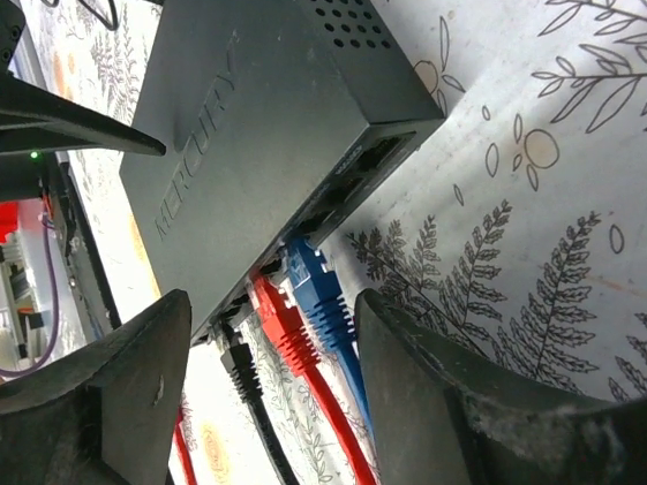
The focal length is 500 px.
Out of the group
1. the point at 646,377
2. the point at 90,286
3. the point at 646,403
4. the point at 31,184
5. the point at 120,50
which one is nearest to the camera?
the point at 646,403

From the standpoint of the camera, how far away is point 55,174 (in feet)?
1.589

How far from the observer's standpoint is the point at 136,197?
0.744ft

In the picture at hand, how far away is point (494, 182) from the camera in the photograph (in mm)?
114

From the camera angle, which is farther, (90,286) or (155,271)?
(90,286)

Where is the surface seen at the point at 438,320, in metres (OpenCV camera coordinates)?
(0.030, 0.020, 0.133)

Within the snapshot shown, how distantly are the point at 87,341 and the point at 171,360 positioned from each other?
1.514 ft

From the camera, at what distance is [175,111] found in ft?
0.582

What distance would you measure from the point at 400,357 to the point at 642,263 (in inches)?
1.81

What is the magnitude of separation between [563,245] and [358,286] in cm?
6.6

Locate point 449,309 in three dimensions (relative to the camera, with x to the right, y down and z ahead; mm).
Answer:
(32, 17, 130)

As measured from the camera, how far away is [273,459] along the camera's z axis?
18.7 centimetres

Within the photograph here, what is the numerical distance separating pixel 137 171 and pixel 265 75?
4.56 inches

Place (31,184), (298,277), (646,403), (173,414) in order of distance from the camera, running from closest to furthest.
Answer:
1. (646,403)
2. (173,414)
3. (298,277)
4. (31,184)

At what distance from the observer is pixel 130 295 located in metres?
0.366

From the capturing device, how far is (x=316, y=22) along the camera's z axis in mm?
114

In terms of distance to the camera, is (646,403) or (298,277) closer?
(646,403)

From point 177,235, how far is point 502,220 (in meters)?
0.130

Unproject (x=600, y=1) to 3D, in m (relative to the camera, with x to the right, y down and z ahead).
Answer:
(0.048, -0.042, 0.091)

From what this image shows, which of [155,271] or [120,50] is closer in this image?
[155,271]

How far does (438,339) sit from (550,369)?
0.028 meters

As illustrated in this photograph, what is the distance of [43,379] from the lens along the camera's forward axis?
77 mm

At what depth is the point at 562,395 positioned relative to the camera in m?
0.073
